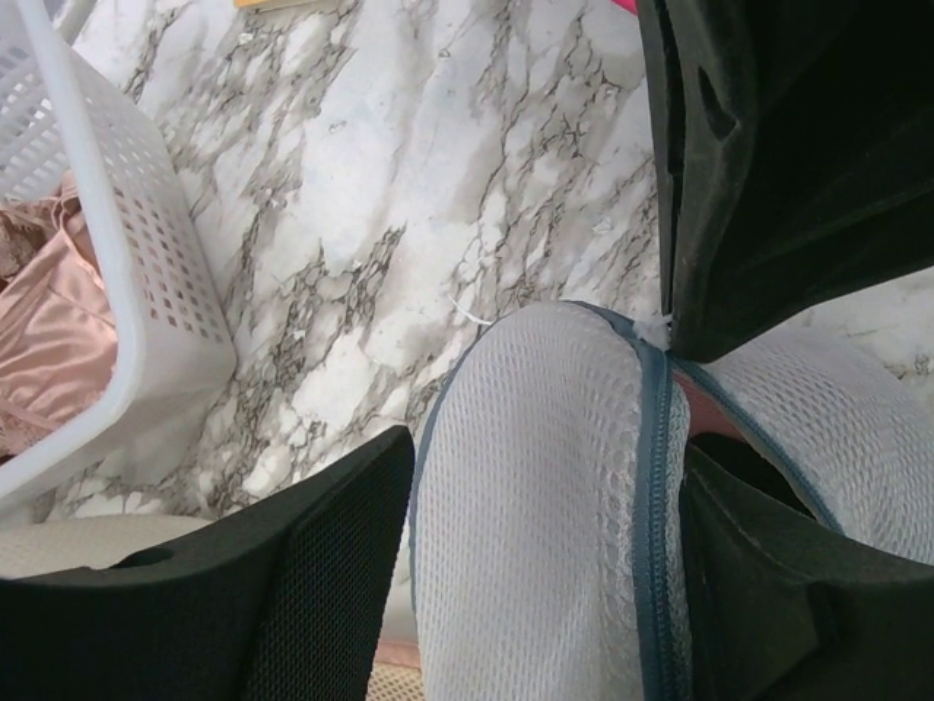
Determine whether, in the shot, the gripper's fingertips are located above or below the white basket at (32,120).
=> below
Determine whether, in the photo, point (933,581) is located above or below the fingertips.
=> below
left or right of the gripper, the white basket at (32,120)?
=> left
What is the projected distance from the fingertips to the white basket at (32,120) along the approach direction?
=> 291 millimeters
